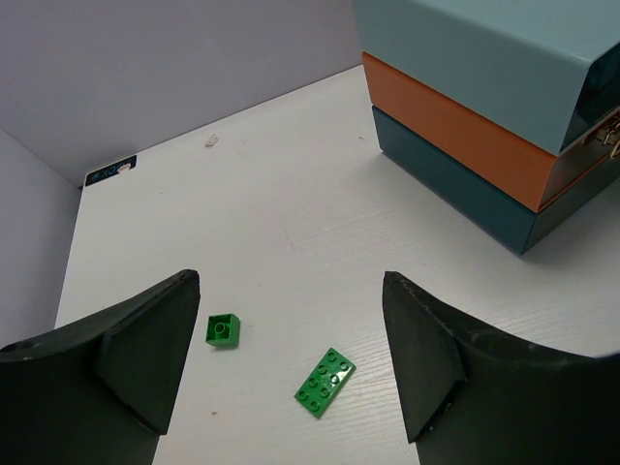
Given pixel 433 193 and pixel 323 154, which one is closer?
pixel 433 193

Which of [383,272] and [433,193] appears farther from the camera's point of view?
[433,193]

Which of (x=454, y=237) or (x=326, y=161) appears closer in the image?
(x=454, y=237)

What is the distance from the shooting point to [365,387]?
0.379 metres

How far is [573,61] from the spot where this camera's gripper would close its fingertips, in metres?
0.208

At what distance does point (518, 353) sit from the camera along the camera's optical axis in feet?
0.228

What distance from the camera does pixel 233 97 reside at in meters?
0.662

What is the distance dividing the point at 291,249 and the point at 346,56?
14.29 inches

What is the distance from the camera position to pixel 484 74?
27.6 centimetres

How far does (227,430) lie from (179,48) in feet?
1.760

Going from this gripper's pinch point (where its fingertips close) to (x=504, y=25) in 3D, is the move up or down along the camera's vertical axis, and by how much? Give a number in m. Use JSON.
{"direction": "up", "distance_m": 0.154}

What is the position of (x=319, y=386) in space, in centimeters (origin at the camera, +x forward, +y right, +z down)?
(38.6, 1.7, 15.3)

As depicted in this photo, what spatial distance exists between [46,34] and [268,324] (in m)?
0.509

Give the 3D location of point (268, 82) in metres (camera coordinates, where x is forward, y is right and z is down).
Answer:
(0.652, -0.058, -0.264)

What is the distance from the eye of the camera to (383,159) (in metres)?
0.525

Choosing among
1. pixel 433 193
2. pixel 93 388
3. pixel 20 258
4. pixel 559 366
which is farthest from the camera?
pixel 20 258

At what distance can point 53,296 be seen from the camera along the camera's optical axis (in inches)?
24.26

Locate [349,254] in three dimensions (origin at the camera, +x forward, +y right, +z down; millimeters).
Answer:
(464, 56, 22)

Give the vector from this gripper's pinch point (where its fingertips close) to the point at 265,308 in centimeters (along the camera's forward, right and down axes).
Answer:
(31.0, -3.9, 7.1)

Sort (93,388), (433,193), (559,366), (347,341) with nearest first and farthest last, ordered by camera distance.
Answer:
(559,366)
(93,388)
(347,341)
(433,193)

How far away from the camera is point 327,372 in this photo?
1.283 ft

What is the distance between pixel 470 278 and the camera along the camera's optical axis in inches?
15.87

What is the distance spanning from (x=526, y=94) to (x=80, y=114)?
0.658m

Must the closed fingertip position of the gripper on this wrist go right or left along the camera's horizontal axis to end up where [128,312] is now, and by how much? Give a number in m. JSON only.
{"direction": "left", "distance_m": 0.040}

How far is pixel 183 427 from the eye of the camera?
41.4 cm

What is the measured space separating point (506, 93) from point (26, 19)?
606 mm

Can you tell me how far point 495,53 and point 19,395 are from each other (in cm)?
30.4
